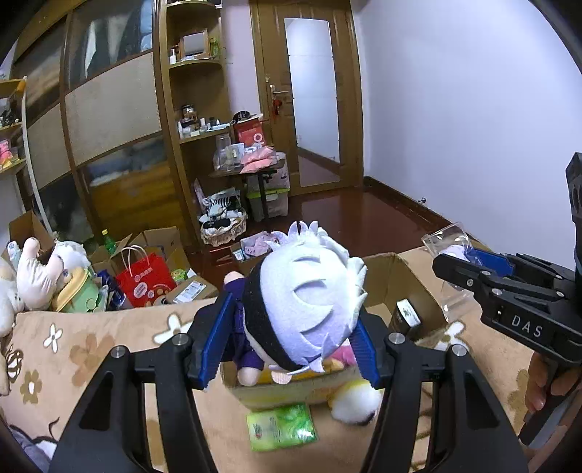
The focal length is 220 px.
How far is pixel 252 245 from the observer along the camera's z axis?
45.35 inches

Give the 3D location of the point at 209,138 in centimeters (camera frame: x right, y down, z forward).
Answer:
(-46.7, -58.9, 118.7)

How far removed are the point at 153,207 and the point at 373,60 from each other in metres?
2.026

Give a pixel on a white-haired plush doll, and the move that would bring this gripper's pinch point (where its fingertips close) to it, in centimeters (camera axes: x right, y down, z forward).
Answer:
(306, 306), offset (0.8, -0.7, -4.3)

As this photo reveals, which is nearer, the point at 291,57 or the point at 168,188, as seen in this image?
the point at 168,188

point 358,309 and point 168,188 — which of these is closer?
point 358,309

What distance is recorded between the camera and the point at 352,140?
1827 mm

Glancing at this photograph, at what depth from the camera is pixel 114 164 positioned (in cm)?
98.8

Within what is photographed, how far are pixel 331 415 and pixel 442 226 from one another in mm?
1465

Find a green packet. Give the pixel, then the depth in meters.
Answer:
(280,428), 0.177 meters

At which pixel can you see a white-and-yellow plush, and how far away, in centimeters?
(355, 402), 18.2 centimeters

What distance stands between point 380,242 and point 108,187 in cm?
172.1

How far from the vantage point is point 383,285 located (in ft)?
1.052

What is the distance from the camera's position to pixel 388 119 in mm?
1508

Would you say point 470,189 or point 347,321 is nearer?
point 347,321

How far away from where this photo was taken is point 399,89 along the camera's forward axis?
1.250m

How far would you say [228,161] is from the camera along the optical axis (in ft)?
3.701

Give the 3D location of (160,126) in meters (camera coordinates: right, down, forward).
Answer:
(-0.648, -0.568, 0.907)

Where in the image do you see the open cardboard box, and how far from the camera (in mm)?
[411, 277], 258 mm

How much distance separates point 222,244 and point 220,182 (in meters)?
0.443

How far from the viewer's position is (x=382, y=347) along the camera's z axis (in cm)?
7.2
